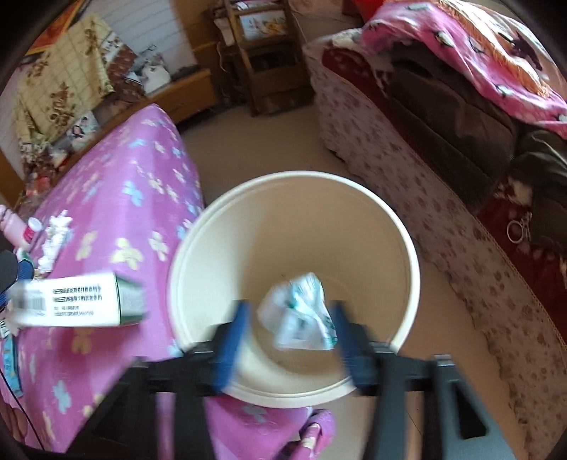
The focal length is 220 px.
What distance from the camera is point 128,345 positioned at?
4.38 inches

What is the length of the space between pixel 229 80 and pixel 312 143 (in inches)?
37.67

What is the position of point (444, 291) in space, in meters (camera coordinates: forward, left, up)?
(0.485, -0.442, -0.112)

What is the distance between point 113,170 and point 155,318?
0.878ft

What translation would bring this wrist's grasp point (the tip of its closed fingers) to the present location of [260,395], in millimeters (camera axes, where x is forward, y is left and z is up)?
(25, 22, -84)

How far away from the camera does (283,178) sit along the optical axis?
0.890 feet

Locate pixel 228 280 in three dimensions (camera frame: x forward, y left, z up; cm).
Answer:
(34.0, 9.1, -4.6)

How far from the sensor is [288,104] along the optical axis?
1.106m

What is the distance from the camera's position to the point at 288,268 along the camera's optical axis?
419mm

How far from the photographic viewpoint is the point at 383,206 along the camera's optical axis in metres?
0.220

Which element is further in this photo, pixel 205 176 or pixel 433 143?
pixel 205 176

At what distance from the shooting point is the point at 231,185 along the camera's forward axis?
2.811ft

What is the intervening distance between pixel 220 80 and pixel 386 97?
55.99 inches

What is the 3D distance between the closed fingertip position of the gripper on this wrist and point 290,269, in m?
0.292

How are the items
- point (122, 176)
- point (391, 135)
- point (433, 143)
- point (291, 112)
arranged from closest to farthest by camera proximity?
1. point (122, 176)
2. point (433, 143)
3. point (391, 135)
4. point (291, 112)

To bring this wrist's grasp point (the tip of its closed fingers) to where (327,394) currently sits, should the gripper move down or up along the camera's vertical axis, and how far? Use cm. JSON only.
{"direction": "down", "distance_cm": 7.6}

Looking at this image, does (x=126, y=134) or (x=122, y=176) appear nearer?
(x=122, y=176)

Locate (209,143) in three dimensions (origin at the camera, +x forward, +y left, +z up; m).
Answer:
(1.095, 0.437, 0.618)

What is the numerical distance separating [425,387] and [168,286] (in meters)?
0.239

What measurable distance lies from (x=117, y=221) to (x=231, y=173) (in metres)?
0.796

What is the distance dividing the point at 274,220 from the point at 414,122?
0.299m

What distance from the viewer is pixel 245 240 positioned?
0.334m

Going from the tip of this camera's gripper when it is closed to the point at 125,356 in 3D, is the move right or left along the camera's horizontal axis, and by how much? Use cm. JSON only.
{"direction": "left", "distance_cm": 10.8}

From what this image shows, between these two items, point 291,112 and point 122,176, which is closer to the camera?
point 122,176

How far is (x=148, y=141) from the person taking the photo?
0.325 m

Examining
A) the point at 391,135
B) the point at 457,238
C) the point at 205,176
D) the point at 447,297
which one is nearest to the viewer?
the point at 457,238

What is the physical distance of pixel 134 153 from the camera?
0.881 ft
